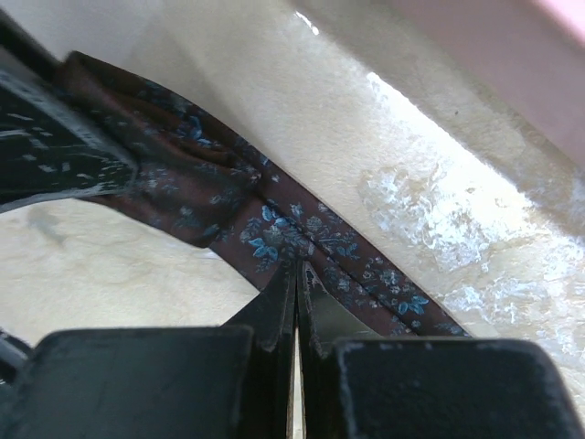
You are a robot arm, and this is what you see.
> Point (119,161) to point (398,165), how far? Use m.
0.102 m
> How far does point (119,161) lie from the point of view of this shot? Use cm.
11.1 cm
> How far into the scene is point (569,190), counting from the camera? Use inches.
5.5 in
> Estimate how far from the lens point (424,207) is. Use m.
0.149 m
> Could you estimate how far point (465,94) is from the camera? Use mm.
135 mm
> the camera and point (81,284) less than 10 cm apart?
No
